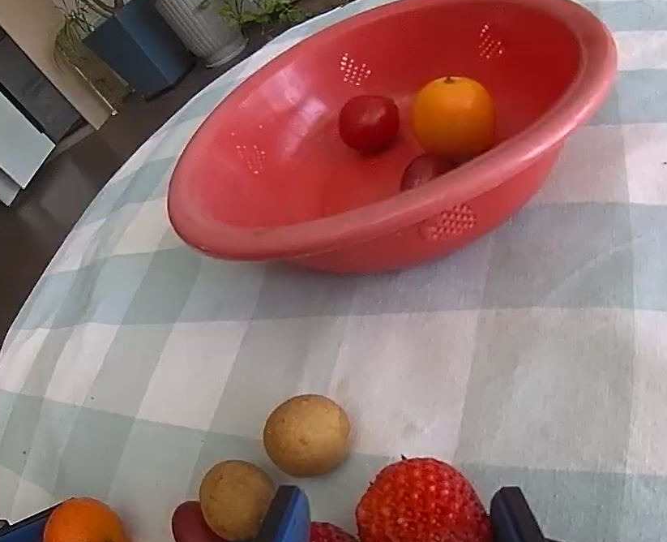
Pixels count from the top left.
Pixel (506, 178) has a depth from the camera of 5 inches.
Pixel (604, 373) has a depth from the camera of 5 inches.
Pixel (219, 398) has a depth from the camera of 8 inches.
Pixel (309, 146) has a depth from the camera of 11 inches.
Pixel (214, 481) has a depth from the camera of 6 inches.
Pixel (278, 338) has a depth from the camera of 8 inches.
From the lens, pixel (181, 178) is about 9 inches away.
